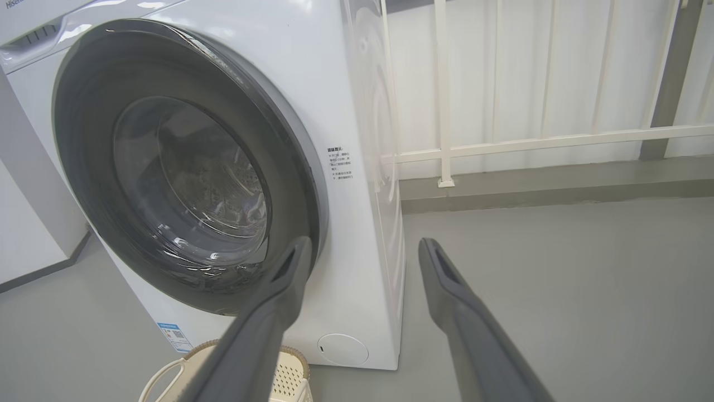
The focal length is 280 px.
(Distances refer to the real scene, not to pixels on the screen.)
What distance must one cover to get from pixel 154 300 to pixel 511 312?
852 millimetres

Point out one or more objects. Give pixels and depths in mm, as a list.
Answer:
- railing (502, 144): 1089 mm
- washing machine (357, 111): 358 mm

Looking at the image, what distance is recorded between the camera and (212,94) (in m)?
0.34

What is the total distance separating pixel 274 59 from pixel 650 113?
54.34 inches

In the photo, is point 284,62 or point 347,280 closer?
point 284,62

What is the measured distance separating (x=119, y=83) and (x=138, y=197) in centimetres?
22.5

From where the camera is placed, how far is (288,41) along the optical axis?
1.080 ft

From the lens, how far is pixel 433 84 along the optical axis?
1049 mm

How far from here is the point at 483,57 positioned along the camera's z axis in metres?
1.00

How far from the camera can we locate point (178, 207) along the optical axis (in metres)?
0.57

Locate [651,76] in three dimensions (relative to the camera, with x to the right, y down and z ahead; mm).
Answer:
(1083, -450, 929)

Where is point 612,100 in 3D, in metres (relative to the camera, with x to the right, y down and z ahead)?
(0.978, -0.378, 0.991)

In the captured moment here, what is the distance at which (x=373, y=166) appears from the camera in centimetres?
43.0

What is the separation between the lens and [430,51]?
3.278 feet

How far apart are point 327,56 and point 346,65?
2.5cm

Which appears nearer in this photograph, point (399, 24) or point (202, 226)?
point (202, 226)

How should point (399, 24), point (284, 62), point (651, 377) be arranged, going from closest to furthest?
point (284, 62) < point (651, 377) < point (399, 24)

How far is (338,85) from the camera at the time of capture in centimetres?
34.2
